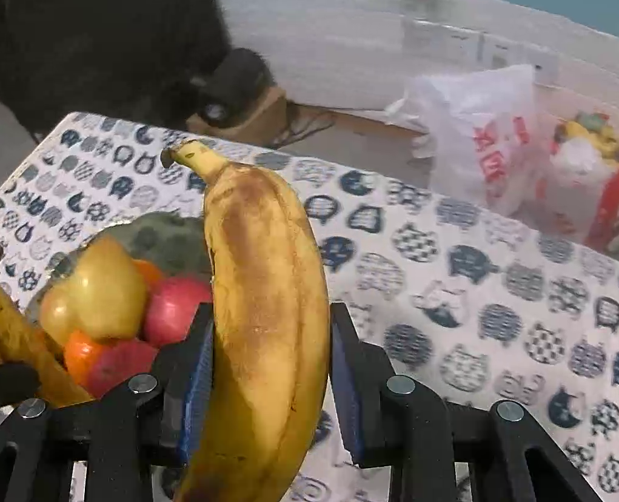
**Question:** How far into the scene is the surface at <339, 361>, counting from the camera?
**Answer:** 9.8 cm

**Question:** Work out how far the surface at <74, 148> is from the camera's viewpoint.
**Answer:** 50.8 cm

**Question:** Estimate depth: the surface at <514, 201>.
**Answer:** 72.7 cm

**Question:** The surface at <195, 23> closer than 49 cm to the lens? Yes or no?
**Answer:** no

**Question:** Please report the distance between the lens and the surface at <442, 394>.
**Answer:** 26.2 cm

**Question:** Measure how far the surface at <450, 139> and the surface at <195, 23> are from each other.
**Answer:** 67.7 cm

